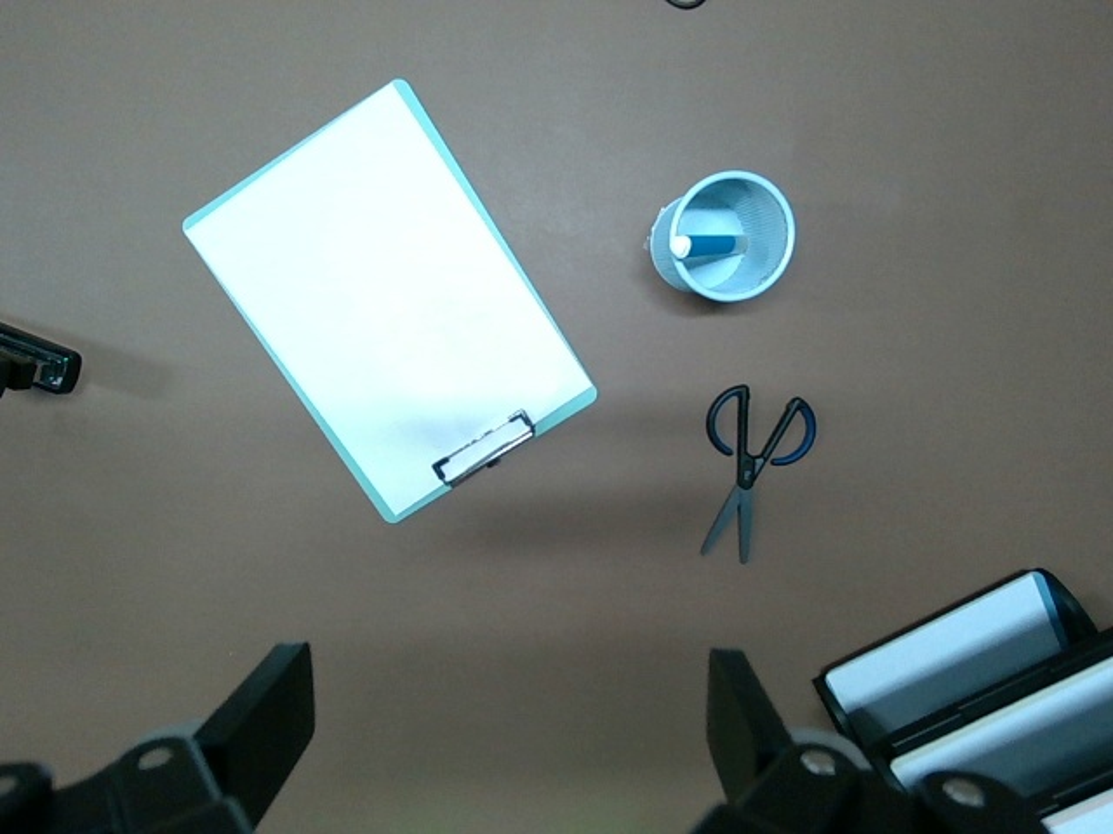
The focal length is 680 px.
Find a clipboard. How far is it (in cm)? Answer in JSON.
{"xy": [360, 256], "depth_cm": 56.2}
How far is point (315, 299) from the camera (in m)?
0.568
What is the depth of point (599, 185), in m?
0.561
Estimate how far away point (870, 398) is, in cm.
59.9
